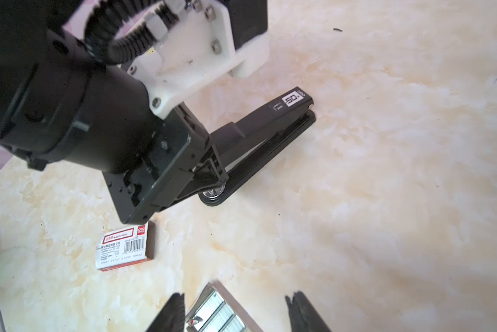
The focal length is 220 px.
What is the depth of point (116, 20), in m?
0.088
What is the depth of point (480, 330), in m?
0.141
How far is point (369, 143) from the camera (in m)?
0.216
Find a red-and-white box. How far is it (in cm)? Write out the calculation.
Position in the image: (124, 248)
Edges: (120, 228), (129, 264)
Apparent size = sqrt((129 - 120)^2 + (264 - 228)^2) = 37 px
Actual size: about 4.2 cm
Depth = focal length * actual size / apparent size = 220 * 4.2 / 37 = 25.0 cm
